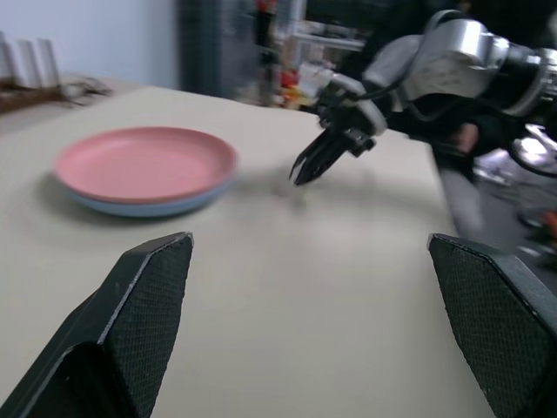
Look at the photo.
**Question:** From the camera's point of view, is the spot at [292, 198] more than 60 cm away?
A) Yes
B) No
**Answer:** B)

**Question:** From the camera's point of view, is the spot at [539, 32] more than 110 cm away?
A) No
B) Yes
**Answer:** A)

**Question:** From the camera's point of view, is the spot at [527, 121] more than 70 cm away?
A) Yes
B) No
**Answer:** B)

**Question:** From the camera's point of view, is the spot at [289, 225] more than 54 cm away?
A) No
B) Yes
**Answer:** A)

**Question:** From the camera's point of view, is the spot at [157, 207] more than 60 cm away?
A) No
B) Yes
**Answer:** A)

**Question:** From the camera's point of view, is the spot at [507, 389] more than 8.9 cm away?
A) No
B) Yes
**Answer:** A)

